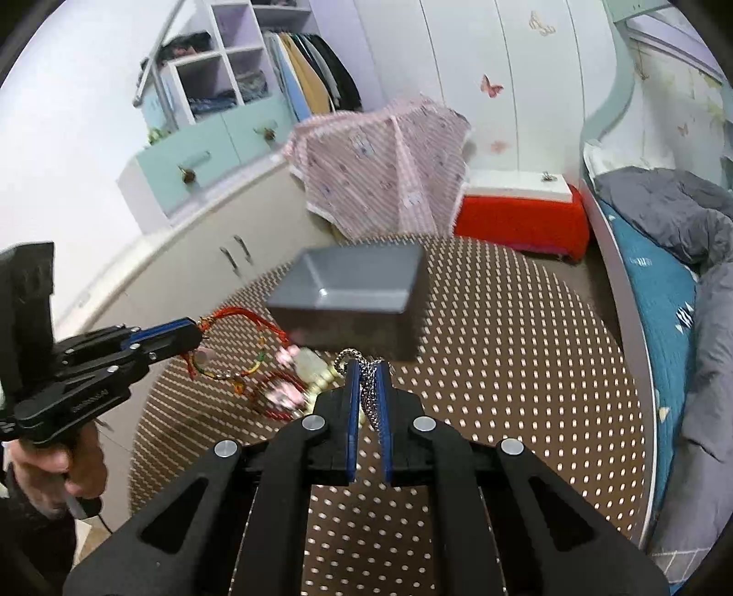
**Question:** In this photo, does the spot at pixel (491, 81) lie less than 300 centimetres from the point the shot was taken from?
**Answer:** Yes

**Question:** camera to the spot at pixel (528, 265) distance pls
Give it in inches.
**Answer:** Somewhere near 11.8 inches.

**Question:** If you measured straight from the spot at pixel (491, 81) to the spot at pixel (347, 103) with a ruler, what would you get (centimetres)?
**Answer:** That's roughly 78.1 centimetres.

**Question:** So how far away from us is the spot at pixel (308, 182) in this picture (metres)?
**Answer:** 1.086 metres from the camera.

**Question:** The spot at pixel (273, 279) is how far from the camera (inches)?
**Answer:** Maybe 16.8 inches.

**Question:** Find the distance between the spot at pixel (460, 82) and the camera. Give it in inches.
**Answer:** It's 43.7 inches away.

